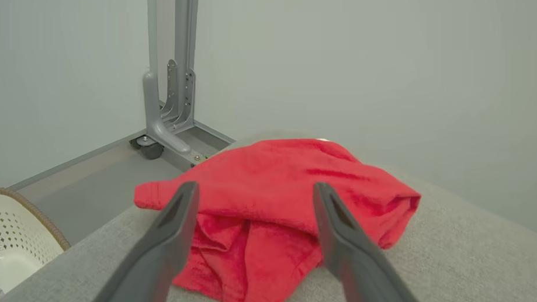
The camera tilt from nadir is 59 degrees.
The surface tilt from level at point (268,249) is 34 degrees.
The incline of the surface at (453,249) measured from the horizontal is 0 degrees.
